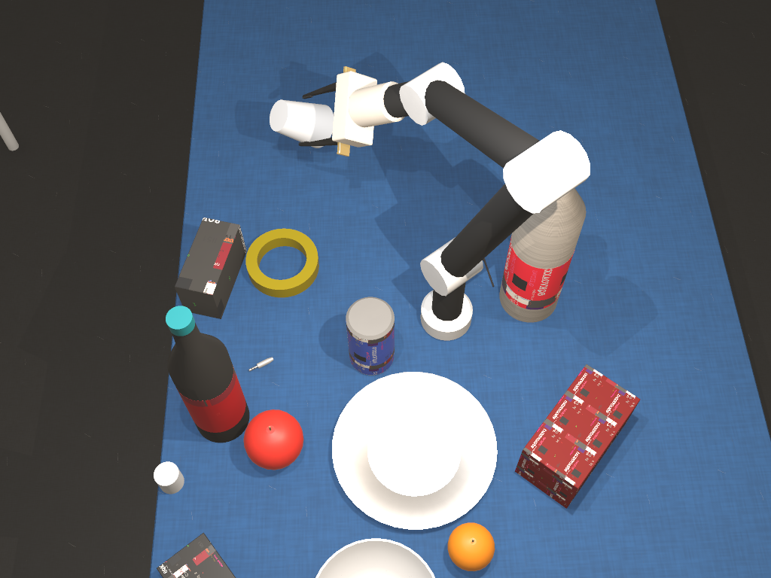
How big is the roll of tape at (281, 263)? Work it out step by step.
Physical span ≈ 10.9 cm
Edge pixels: (248, 270), (318, 256)
Span in the image = √((318 − 248)² + (270 − 256)²) = 71 px
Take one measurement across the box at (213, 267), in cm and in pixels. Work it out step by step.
Physical span ≈ 8.4 cm
Edge pixels: (187, 257), (237, 276)
Span in the image = √((237 − 187)² + (276 − 257)²) = 53 px
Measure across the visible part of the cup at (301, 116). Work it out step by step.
Physical span ≈ 5.7 cm
Edge pixels: (299, 140), (303, 102)
Span in the image = √((303 − 299)² + (140 − 102)²) = 38 px
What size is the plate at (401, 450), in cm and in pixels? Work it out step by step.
Physical span ≈ 22.5 cm
Edge pixels: (332, 450), (496, 450)
Span in the image = 496 − 332 = 164 px
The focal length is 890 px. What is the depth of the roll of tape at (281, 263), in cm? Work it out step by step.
Depth = focal length × physical span / span in the image = 890 × 10.9 / 71 = 136.6 cm
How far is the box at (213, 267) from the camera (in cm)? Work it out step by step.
Depth = focal length × physical span / span in the image = 890 × 8.4 / 53 = 141.1 cm
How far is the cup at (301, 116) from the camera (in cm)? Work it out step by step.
Depth = focal length × physical span / span in the image = 890 × 5.7 / 38 = 133.5 cm
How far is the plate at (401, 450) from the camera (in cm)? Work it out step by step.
Depth = focal length × physical span / span in the image = 890 × 22.5 / 164 = 122.1 cm
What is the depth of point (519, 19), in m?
1.66
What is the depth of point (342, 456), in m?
1.22
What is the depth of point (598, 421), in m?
1.17
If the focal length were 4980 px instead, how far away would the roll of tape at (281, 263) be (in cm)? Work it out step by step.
Depth = focal length × physical span / span in the image = 4980 × 10.9 / 71 = 764.5 cm
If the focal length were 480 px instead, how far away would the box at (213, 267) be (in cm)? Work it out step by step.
Depth = focal length × physical span / span in the image = 480 × 8.4 / 53 = 76.1 cm
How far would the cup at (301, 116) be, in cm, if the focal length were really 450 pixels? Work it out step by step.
Depth = focal length × physical span / span in the image = 450 × 5.7 / 38 = 67.5 cm
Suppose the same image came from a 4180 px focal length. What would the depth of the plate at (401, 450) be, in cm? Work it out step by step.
Depth = focal length × physical span / span in the image = 4180 × 22.5 / 164 = 573.5 cm
